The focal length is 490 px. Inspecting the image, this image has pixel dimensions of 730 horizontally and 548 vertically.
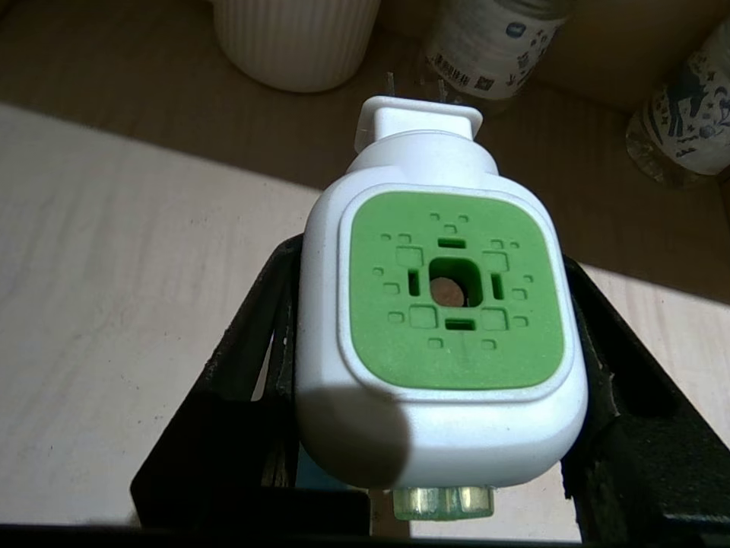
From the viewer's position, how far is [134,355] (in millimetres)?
214

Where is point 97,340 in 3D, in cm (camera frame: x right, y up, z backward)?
(-11.5, -2.9, -21.4)

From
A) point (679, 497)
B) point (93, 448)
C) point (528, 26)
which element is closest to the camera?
point (679, 497)

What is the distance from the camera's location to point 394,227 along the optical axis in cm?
8.9

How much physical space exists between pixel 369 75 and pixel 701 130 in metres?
0.216

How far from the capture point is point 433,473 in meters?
0.077

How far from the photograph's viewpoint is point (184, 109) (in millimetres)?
278

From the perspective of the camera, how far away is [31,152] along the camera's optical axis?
246 millimetres

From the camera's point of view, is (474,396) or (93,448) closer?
(474,396)

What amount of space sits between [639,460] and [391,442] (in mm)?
37

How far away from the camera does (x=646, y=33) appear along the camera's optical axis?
31.7 cm

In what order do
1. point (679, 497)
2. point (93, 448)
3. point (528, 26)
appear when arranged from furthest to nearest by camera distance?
point (528, 26)
point (93, 448)
point (679, 497)

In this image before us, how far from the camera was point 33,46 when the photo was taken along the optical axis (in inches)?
10.82

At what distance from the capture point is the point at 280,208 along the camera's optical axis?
263 mm

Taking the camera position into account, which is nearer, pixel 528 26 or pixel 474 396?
pixel 474 396

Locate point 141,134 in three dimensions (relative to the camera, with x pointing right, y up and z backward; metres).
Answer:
(-0.119, 0.074, -0.264)

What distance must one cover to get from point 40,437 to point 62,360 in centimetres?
3.1

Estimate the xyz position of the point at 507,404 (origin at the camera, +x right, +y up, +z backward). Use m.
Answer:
(0.023, -0.021, -0.077)

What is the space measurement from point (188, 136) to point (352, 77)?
11.3 cm

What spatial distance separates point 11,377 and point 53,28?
0.665 ft

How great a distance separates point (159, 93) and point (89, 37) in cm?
5.6

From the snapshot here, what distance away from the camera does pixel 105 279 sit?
225mm

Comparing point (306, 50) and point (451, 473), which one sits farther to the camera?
point (306, 50)
